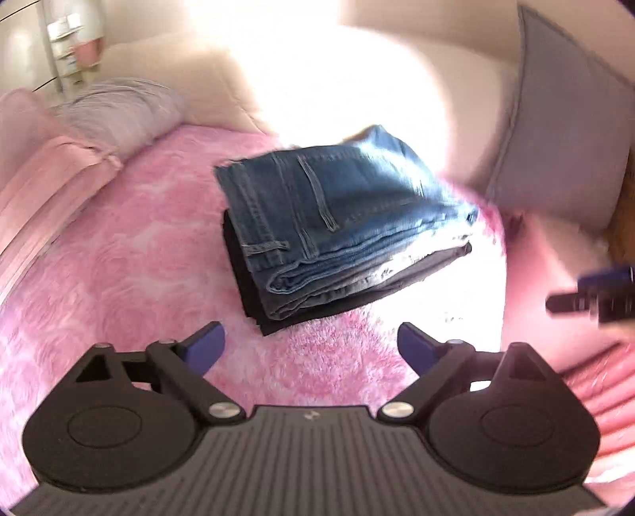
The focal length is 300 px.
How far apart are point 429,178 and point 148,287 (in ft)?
1.544

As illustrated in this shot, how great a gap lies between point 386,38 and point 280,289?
540 mm

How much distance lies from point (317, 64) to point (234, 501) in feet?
2.159

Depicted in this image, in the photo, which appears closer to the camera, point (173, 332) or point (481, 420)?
point (481, 420)

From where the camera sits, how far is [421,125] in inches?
19.96

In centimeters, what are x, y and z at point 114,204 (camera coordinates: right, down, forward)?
(-42.6, -12.5, 50.4)

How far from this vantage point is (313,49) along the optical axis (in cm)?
49.6

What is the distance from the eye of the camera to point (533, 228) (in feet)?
1.580

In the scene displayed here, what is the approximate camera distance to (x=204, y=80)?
60.1 centimetres

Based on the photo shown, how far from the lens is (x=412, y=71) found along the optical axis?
1.514 feet

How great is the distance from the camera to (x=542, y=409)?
0.050 metres

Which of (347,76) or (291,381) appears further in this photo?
(347,76)

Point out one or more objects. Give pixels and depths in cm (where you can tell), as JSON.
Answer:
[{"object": "striped pillow", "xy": [119, 111], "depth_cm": 51.7}, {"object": "folded dark garment", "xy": [278, 314], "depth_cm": 35.0}, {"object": "grey cushion", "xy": [556, 131]}, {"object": "folded pink blanket", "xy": [52, 187]}, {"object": "pink fluffy bedspread", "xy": [119, 258], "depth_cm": 42.9}]

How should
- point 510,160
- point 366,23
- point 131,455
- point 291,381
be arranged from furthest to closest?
point 366,23
point 510,160
point 291,381
point 131,455

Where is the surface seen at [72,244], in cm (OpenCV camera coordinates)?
(-49.8, -3.9, 44.1)

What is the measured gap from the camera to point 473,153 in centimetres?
50.2

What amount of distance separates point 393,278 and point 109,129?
26.36 inches

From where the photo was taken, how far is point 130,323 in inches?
14.32
